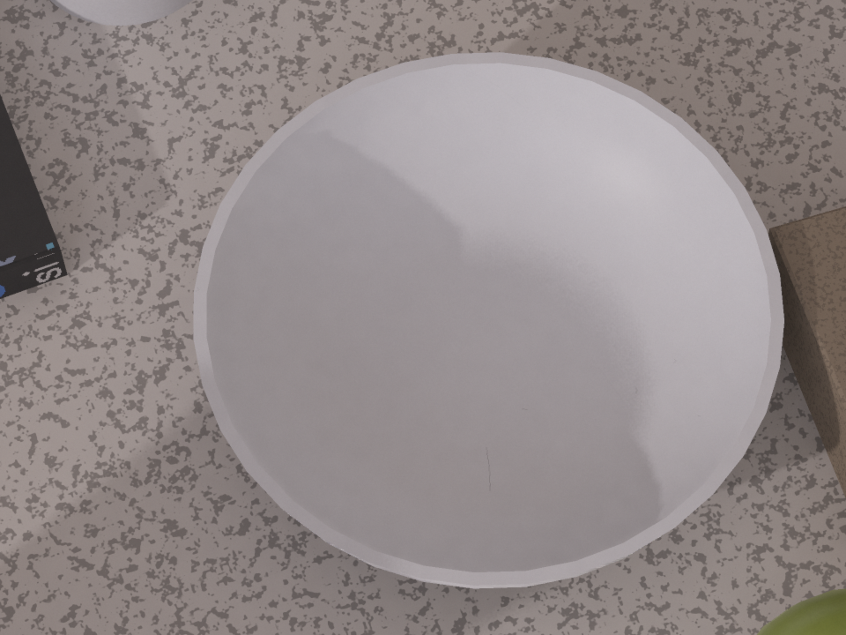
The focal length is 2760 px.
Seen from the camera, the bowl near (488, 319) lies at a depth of 0.66m.
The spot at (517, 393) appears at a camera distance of 0.65m.
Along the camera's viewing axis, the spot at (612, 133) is 0.66m out.
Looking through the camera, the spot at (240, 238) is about 0.65m away.
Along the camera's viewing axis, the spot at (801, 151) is 0.68m out.
